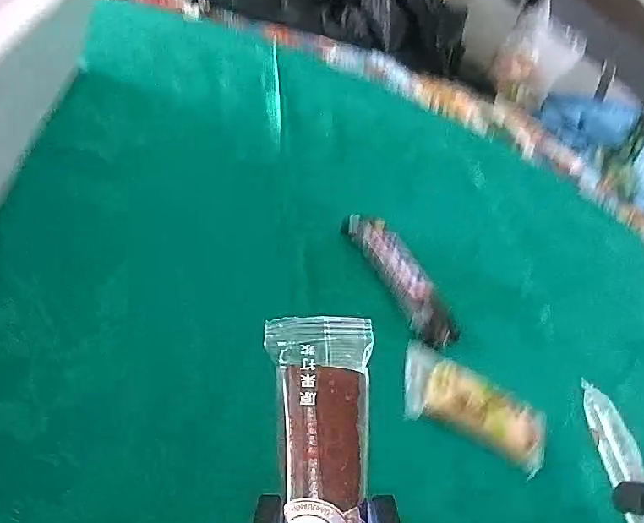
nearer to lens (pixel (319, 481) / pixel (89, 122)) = Pixel (319, 481).
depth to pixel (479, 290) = 0.38m.
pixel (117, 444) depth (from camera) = 0.18m.
